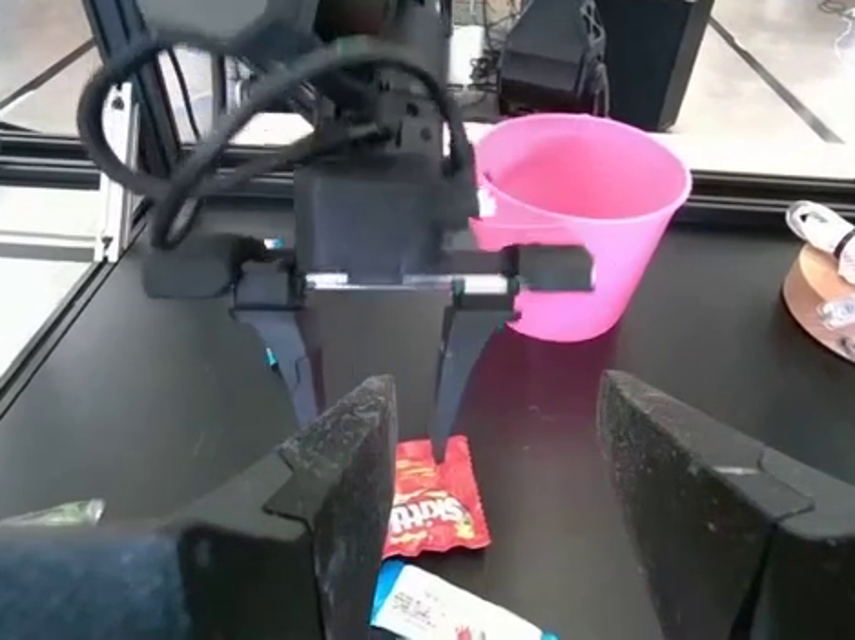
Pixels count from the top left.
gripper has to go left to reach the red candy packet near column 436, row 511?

yes

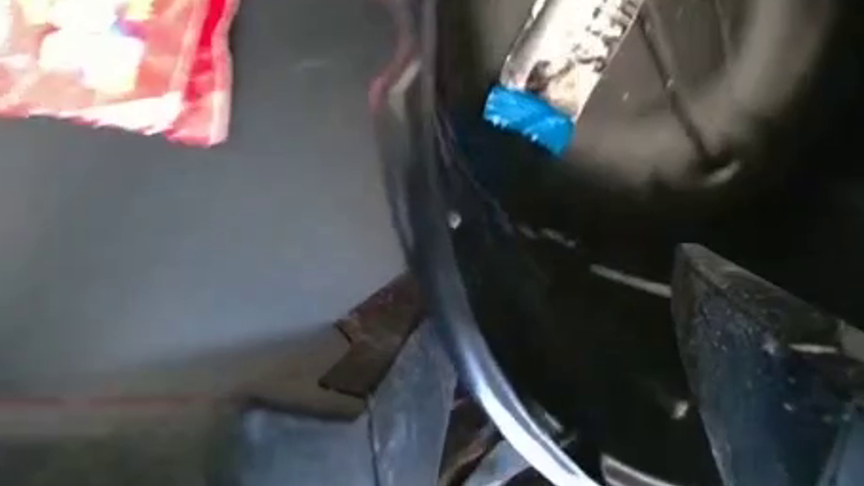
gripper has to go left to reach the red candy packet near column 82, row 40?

yes

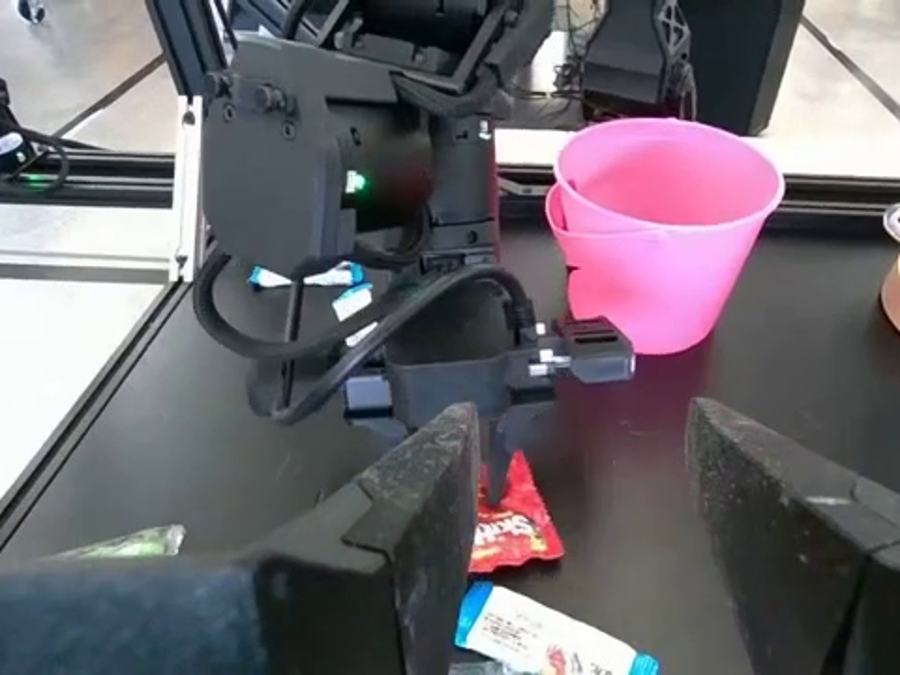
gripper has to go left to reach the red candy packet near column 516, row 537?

yes

